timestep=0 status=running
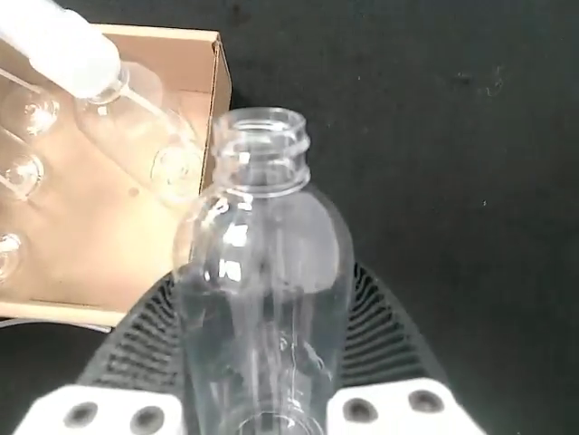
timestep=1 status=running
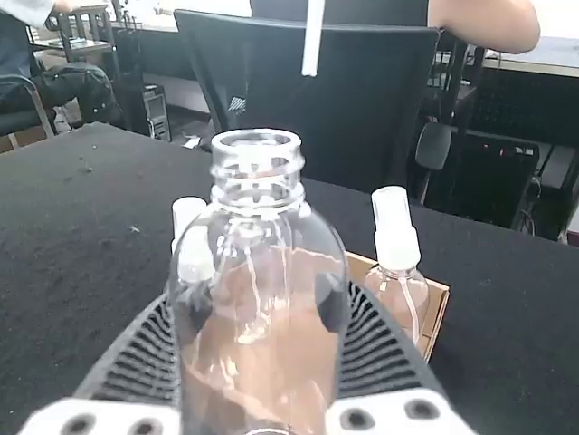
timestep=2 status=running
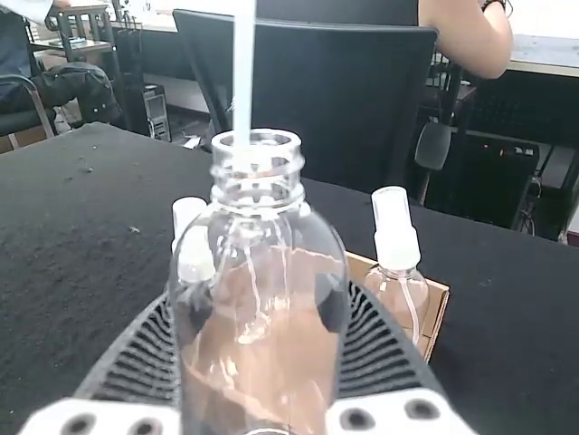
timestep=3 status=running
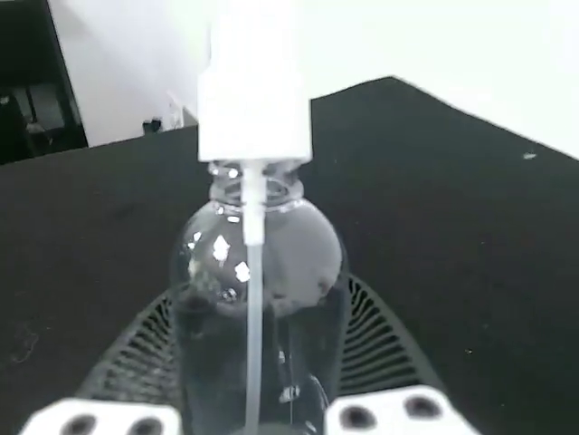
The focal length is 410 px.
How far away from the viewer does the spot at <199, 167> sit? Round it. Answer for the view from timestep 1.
Seen from the camera, the spot at <199, 167> lies at a depth of 58 cm.
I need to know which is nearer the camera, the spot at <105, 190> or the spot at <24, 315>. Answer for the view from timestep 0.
Of the spot at <105, 190> and the spot at <24, 315>, the camera is closer to the spot at <24, 315>.
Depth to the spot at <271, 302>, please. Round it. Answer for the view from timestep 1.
The spot at <271, 302> appears at a camera distance of 10 cm.
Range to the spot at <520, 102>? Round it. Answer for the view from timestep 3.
Judging by eye, the spot at <520, 102> is 35 cm from the camera.
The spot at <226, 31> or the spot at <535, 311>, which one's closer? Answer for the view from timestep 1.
Comparing how far the spot at <535, 311> and the spot at <226, 31> are from the camera, the nearer is the spot at <535, 311>.
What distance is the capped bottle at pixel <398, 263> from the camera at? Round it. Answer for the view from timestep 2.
The camera sees the capped bottle at pixel <398, 263> at a depth of 23 cm.
